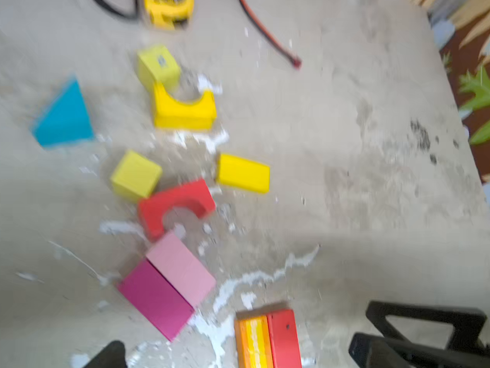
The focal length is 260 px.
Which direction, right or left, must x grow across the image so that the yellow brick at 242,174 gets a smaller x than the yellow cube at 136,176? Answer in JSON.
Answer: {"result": "left"}
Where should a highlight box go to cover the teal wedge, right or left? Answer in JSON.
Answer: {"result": "left"}
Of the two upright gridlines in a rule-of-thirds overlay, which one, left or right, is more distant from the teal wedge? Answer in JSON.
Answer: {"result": "right"}
